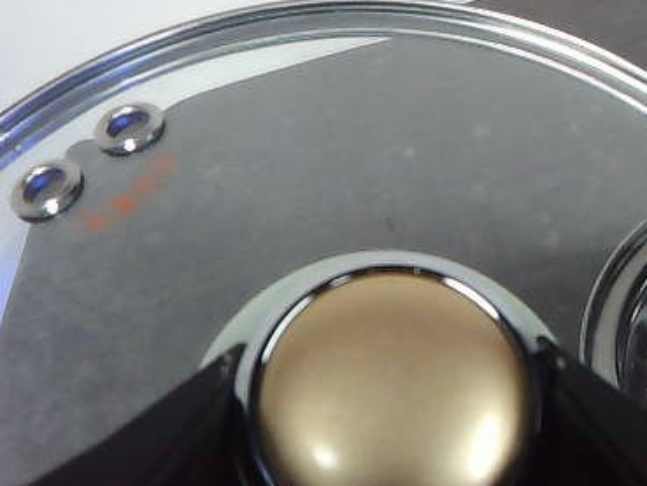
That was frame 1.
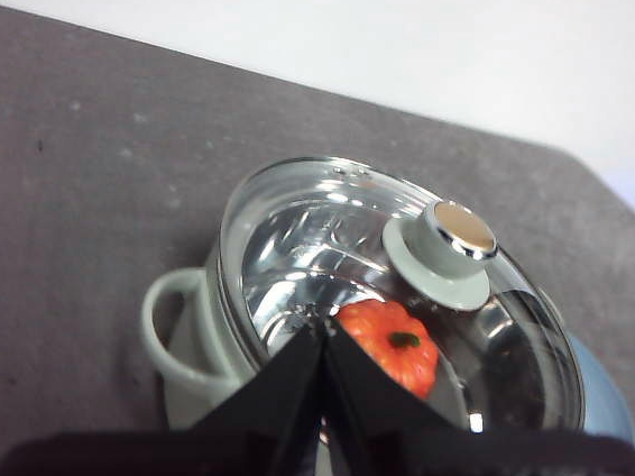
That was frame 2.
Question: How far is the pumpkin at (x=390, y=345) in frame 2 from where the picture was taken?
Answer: 31.8 cm

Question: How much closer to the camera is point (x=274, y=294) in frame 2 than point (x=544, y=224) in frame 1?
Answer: 21.6 cm

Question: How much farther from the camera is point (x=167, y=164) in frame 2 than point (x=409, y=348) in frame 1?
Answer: 42.6 cm

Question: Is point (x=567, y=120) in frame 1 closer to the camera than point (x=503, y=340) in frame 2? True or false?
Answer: false

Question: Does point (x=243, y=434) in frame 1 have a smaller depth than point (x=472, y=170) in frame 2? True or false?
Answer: true

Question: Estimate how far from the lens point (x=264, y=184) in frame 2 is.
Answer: 33.5 cm

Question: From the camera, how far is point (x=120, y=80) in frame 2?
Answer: 61.4 cm

